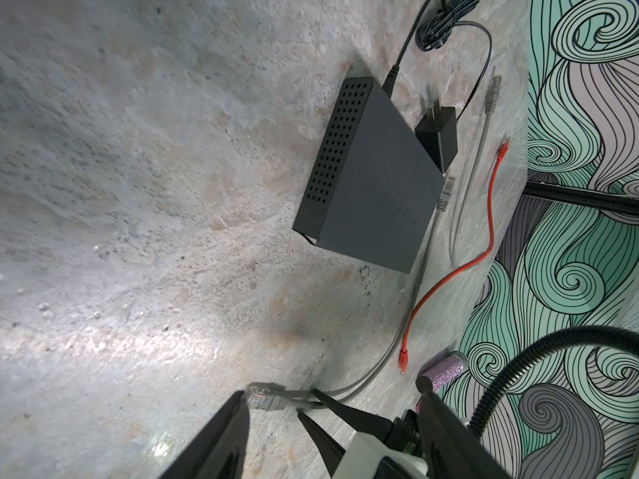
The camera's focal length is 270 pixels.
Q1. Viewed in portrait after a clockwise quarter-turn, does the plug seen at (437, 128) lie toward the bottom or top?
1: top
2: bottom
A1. 2

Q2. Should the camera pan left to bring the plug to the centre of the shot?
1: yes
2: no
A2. 2

